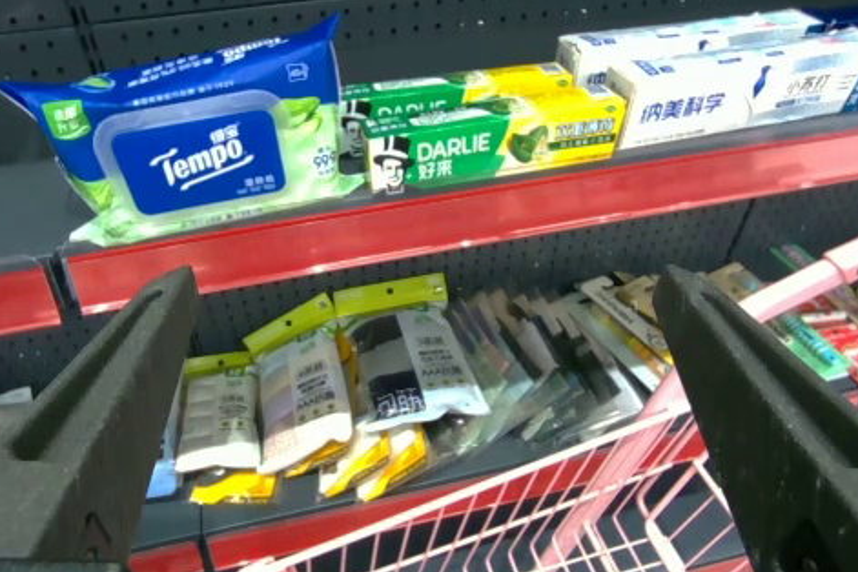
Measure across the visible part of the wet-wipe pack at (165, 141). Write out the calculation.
Real span ~ 17.4 cm
Edge pixels: (60, 162), (337, 108)
Apparent span = sqrt((337 - 60)**2 + (162 - 108)**2) = 282 px
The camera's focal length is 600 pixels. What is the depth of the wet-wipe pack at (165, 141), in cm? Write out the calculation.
Depth = focal length * real span / apparent span = 600 * 17.4 / 282 = 37.0 cm
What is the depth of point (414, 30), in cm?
64.7
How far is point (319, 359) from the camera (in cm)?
77.5
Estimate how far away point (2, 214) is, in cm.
43.1
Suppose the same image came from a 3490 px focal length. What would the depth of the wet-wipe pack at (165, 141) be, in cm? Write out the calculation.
Depth = focal length * real span / apparent span = 3490 * 17.4 / 282 = 215.3 cm
